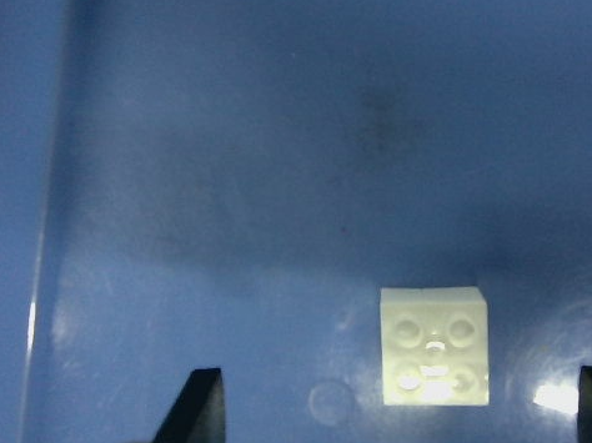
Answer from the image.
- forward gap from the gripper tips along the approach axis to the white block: 0.5 in
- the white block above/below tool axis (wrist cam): up by 0.3 in
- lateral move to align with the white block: right by 0.4 in
